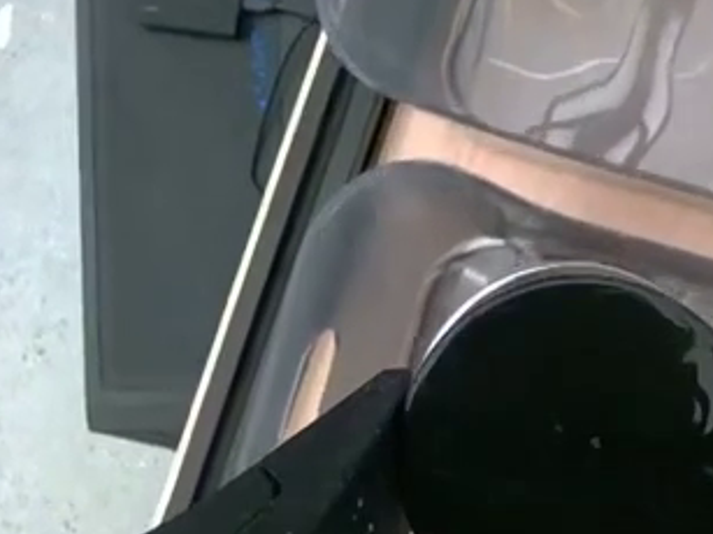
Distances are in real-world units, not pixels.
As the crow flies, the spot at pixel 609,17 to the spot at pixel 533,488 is 16.6 cm.
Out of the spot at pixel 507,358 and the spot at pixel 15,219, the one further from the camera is the spot at pixel 15,219.
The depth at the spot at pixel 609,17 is 20.9 cm.
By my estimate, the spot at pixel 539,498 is 8.6 cm from the camera.
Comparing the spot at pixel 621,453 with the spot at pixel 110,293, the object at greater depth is the spot at pixel 110,293.
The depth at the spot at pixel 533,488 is 8.7 cm.
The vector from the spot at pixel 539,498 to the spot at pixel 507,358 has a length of 1.7 cm.
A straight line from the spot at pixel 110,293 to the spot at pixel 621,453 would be 62.6 cm long.
